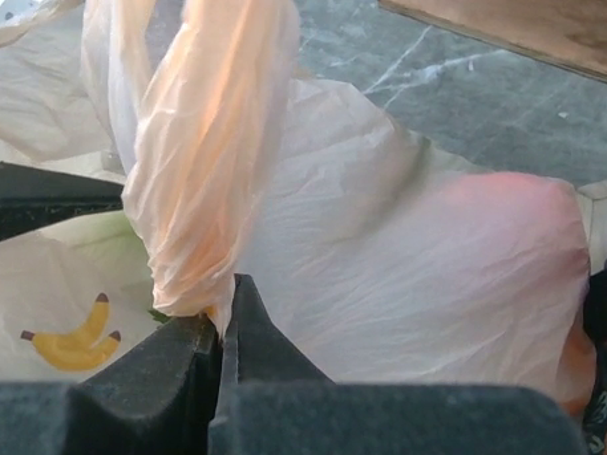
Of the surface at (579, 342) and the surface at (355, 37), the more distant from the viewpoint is the surface at (355, 37).
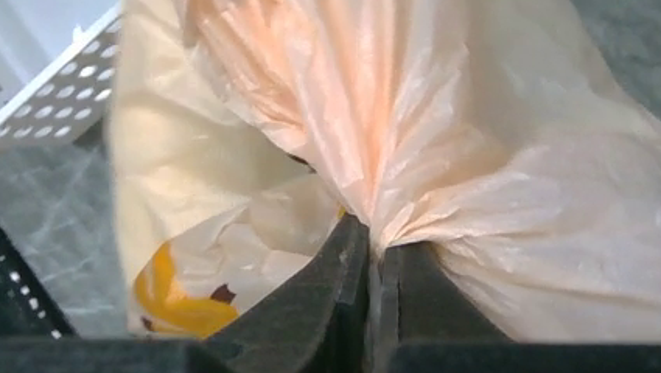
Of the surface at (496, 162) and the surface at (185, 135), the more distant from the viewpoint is the surface at (185, 135).
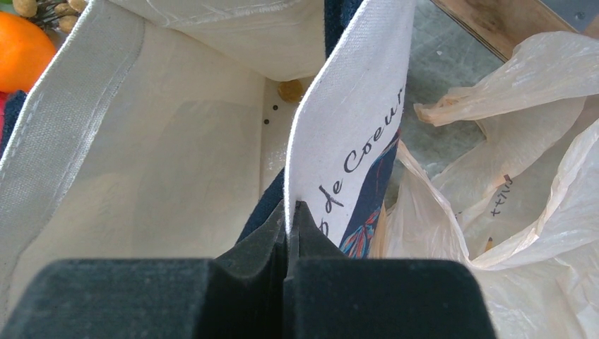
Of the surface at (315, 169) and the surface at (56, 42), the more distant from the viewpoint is the surface at (56, 42).
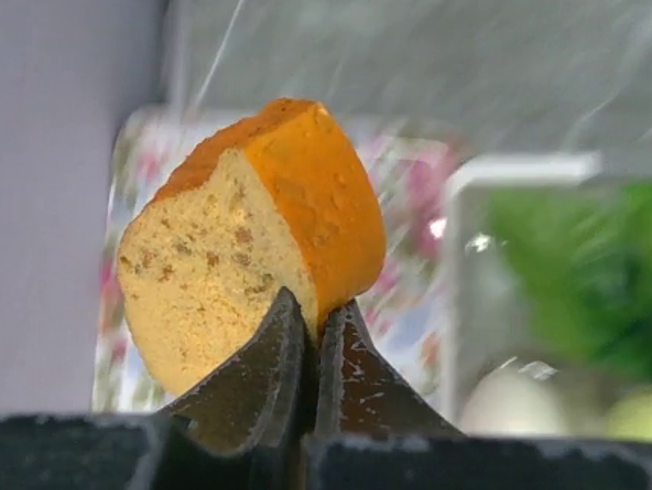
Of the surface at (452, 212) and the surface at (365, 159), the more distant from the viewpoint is the surface at (365, 159).
